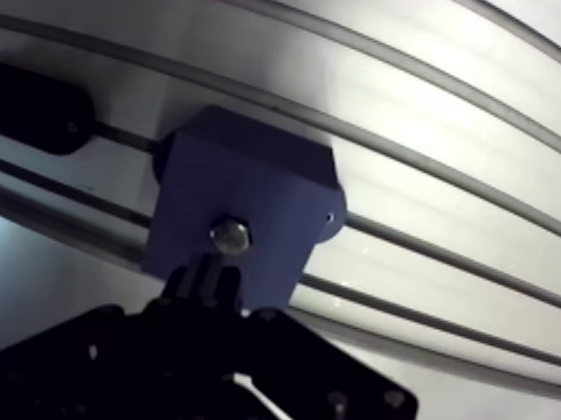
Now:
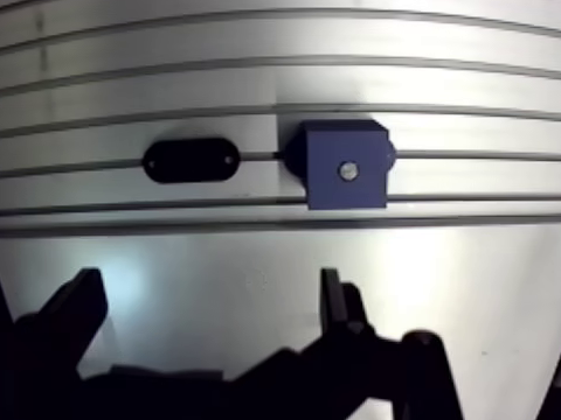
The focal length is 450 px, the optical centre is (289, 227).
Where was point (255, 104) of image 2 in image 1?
[143, 49]
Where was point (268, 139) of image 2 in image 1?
[145, 114]
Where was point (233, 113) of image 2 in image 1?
[108, 54]
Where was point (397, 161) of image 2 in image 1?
[344, 230]
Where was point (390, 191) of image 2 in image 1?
[311, 272]
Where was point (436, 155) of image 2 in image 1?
[409, 243]
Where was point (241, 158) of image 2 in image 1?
[97, 129]
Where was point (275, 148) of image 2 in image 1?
[150, 133]
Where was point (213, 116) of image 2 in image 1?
[78, 48]
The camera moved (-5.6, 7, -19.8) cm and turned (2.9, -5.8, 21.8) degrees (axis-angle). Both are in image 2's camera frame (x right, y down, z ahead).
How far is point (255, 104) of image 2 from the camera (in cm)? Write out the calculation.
Same point in image 1: (143, 49)
Lens distortion: too large to triangulate
Estimated depth ≈ 44.8 cm
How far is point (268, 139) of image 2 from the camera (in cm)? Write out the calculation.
Same point in image 1: (145, 114)
Lens distortion: too large to triangulate
Estimated depth ≈ 46.3 cm
